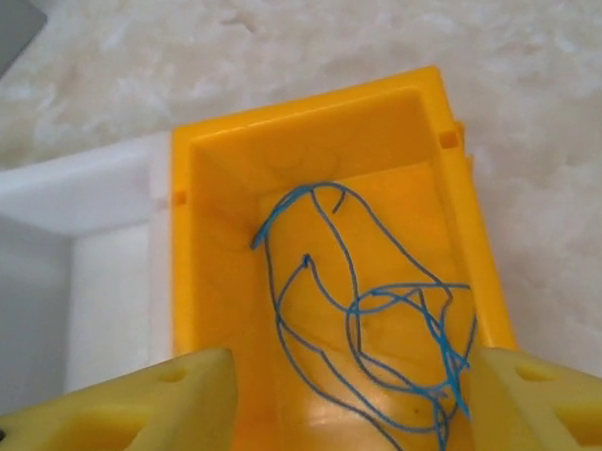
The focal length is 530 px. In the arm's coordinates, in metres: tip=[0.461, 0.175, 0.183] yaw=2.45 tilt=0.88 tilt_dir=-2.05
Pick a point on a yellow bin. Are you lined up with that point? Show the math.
Yellow bin: at (321, 115)
Going straight down, the gripper lands at: (438, 388)
Error right in the picture ≈ -0.034 m
Error up in the picture ≈ 0.105 m
Picture right, in the arm's axes = (cos(yaw), sin(yaw)) = (cos(2.45), sin(2.45)) = (-0.770, 0.638)
Picture up, in the arm's axes = (-sin(yaw), cos(yaw)) = (-0.638, -0.770)
Move = error right × picture right + error up × picture up = -0.034 × (-0.770, 0.638) + 0.105 × (-0.638, -0.770) = (-0.041, -0.103) m
Target = tip + move = (0.461, 0.175) + (-0.041, -0.103) = (0.420, 0.072) m
Distance to move = √((-0.041)² + (-0.103)²) = 0.111 m
Lined up (within 0.02 m)? 0.111 ≥ 0.02, so no
